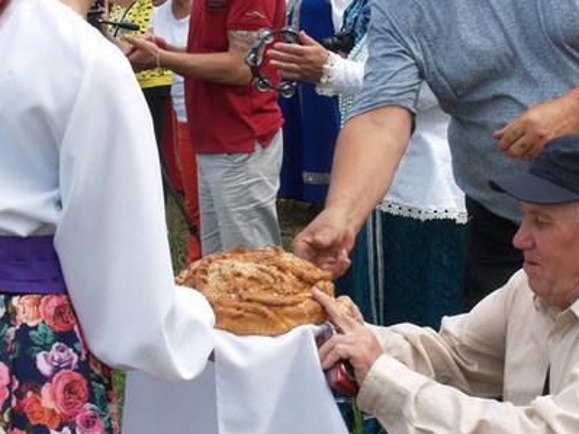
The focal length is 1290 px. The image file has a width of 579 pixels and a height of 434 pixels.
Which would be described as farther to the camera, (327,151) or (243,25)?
(327,151)

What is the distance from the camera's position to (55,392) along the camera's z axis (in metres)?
2.27

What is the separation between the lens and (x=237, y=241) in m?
5.81

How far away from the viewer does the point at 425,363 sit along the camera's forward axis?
293 cm

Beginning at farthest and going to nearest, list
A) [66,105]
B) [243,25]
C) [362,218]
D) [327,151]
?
[327,151], [243,25], [362,218], [66,105]

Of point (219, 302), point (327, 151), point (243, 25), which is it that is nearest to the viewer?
point (219, 302)

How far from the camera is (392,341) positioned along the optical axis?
9.45 feet

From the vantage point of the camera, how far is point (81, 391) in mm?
2294

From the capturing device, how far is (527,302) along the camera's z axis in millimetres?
2862

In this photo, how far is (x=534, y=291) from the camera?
2.70 m

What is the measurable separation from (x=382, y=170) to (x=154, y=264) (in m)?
1.20

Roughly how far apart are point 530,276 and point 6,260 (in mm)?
1092

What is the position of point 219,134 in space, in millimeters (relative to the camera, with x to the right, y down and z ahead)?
(-314, -373, 5830)

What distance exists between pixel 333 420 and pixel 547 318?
22.3 inches

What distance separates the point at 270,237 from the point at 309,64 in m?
1.76

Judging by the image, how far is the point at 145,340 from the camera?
2222 mm

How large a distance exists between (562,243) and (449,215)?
1.64 meters

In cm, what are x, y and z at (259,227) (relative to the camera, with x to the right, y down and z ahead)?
(-14, 5, 584)

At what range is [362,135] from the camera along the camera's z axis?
3387 mm

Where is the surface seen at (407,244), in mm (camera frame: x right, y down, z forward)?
(399, 94, 4358)

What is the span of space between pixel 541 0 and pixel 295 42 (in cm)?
155

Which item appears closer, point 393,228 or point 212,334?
point 212,334

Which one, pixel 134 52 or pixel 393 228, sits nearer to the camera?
pixel 393 228
